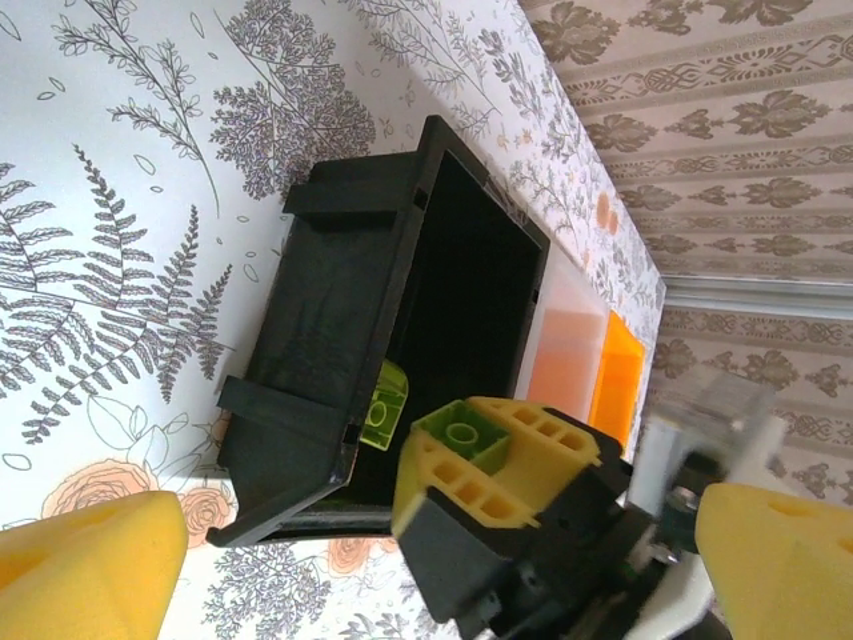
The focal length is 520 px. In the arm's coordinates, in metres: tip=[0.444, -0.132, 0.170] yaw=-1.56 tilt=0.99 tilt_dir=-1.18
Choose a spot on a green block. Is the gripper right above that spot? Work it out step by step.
Green block: pixel (467, 432)
Going straight down, the gripper lands at: (88, 389)
Gap right in the picture ≈ 0.114 m
Gap up in the picture ≈ -0.033 m
Picture right, in the arm's axes = (cos(yaw), sin(yaw)) = (cos(-1.56), sin(-1.56)) = (0.011, -1.000)
Picture up, in the arm's axes = (-sin(yaw), cos(yaw)) = (1.000, 0.011)
Move = gap right · picture right + gap up · picture up = 0.114 · (0.011, -1.000) + (-0.033) · (1.000, 0.011) = (-0.032, -0.114) m
New position = tip + move = (0.444, -0.132) + (-0.032, -0.114) = (0.412, -0.246) m
Distance to move = √((-0.032)² + (-0.114)²) = 0.118 m
Lined up (within 0.02 m)? 0.118 ≥ 0.02, so no
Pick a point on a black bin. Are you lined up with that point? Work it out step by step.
Black bin: pixel (428, 270)
Going straight down, the gripper lands at: (88, 389)
Gap right in the picture ≈ 0.185 m
Gap up in the picture ≈ 0.034 m
Picture right, in the arm's axes = (cos(yaw), sin(yaw)) = (cos(-1.56), sin(-1.56)) = (0.011, -1.000)
Picture up, in the arm's axes = (-sin(yaw), cos(yaw)) = (1.000, 0.011)
Move = gap right · picture right + gap up · picture up = 0.185 · (0.011, -1.000) + 0.034 · (1.000, 0.011) = (0.036, -0.185) m
New position = tip + move = (0.444, -0.132) + (0.036, -0.185) = (0.480, -0.317) m
Distance to move = √(0.036² + (-0.185)²) = 0.188 m
Lined up (within 0.02 m)? 0.188 ≥ 0.02, so no
